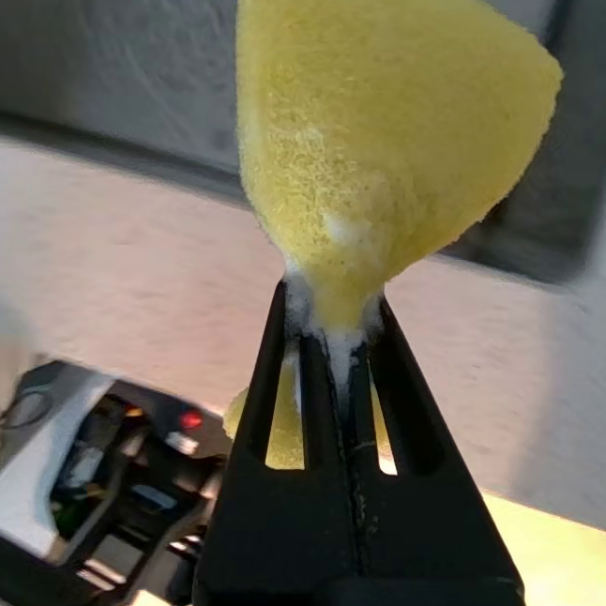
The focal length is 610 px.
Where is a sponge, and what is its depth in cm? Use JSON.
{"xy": [388, 135], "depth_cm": 9.3}
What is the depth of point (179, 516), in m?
1.015
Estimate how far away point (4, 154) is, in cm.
30.3
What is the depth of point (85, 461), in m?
1.047
